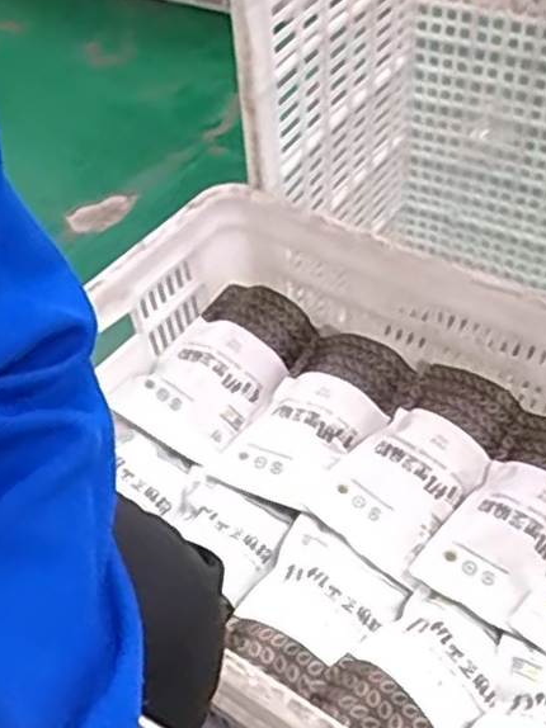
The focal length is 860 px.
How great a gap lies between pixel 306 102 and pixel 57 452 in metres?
0.675

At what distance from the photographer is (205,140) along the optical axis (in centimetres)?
183.0

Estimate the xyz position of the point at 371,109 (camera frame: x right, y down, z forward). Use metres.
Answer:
(0.122, -0.311, 1.074)

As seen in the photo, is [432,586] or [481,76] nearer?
[432,586]

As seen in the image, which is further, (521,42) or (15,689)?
(521,42)

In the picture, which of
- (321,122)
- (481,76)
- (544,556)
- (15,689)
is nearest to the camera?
(15,689)

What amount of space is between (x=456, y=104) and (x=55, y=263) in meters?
0.918

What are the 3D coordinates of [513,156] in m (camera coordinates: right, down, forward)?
(0.330, -0.284, 1.185)

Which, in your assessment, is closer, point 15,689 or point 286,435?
point 15,689

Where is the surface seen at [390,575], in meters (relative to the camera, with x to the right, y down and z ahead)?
(0.101, 0.181, 0.725)

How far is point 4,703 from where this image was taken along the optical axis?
0.925ft

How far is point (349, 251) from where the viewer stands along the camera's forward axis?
880 mm

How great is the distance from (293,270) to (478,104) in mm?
409

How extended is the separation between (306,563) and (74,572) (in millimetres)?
424

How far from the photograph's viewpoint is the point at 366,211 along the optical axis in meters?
1.192

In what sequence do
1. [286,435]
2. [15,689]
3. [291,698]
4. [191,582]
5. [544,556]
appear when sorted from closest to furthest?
[15,689], [191,582], [291,698], [544,556], [286,435]

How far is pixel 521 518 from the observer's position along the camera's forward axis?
731 mm

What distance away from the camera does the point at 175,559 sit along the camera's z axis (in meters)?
0.414

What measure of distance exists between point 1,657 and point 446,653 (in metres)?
0.448

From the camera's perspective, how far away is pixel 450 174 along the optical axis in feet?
3.943

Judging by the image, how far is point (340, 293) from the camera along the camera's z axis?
0.903 metres

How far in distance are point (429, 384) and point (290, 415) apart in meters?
0.140

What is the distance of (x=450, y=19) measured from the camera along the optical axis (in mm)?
1038
